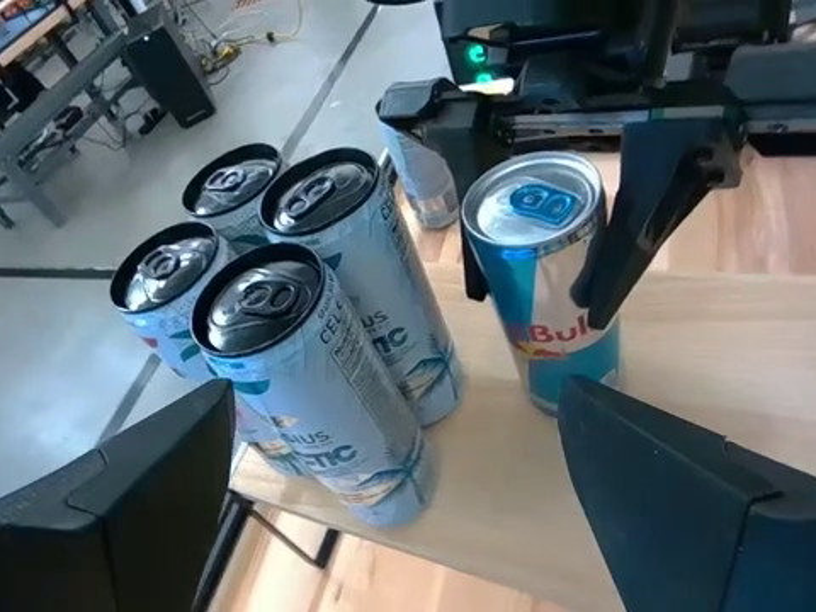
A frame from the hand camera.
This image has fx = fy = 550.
How far ahead along the tool axis is the blue-and-silver canned beverage at (534, 215) from the TCP? ~4.5 inches
Distance of the small can at (221, 198) from the gripper fingertips? ~7.0 inches
Should you shift left or right to be lined up with the blue-and-silver canned beverage at (534, 215)? right
In the wrist-mounted camera's frame, is an up or a down shift needed to point at the blue-and-silver canned beverage at (534, 215)? up
